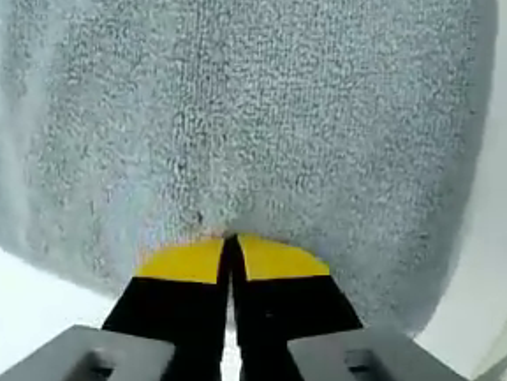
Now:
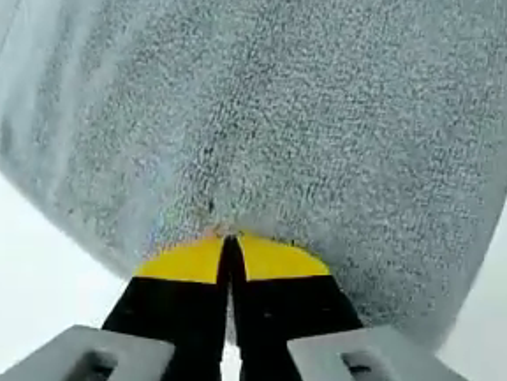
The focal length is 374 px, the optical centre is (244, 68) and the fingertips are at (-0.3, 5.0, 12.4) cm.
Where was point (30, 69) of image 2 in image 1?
out of view
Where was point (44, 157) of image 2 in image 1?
out of view
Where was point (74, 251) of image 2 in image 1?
[70, 289]
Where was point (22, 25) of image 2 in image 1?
out of view
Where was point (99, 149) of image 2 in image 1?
[56, 182]
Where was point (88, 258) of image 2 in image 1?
[89, 292]
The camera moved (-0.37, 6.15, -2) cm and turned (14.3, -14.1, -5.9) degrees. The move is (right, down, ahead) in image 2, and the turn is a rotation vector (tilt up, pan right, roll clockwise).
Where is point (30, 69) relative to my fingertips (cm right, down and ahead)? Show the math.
Match in image 1: out of view, so can't triangulate
Depth by eye ≈ 20.9 cm
Right of the camera ≈ -13.6 cm
Down from the camera ≈ 0.1 cm
From the fingertips = (right, down, depth) - fingertips = (-13.6, 0.1, 20.9) - (-0.3, 5.0, 12.4) = (-13.3, -4.9, 8.5) cm
Between the fingers? no
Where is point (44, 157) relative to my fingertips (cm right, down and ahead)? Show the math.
Match in image 1: out of view, so can't triangulate
Depth by eye ≈ 18.0 cm
Right of the camera ≈ -11.0 cm
Down from the camera ≈ 4.9 cm
From the fingertips = (right, down, depth) - fingertips = (-11.0, 4.9, 18.0) - (-0.3, 5.0, 12.4) = (-10.7, -0.1, 5.6) cm
Between the fingers? no
